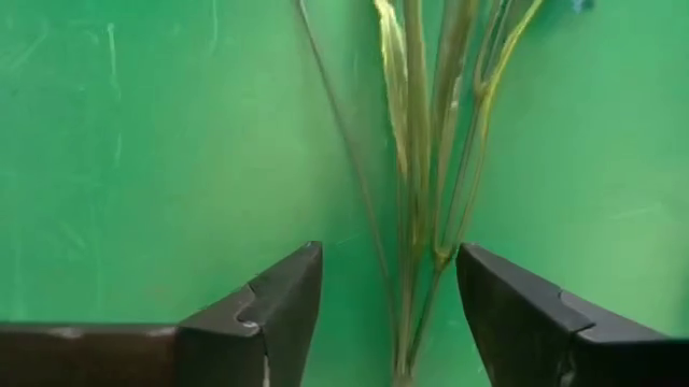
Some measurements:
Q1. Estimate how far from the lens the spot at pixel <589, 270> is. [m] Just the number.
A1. 0.127

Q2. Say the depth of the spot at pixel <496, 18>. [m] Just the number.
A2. 0.127

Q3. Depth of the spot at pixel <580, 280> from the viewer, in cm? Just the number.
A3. 12.7

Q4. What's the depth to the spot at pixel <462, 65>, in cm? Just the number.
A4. 12.6

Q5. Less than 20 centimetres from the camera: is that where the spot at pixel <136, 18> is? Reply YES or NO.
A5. YES

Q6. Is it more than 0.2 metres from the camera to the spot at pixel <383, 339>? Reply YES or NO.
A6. NO

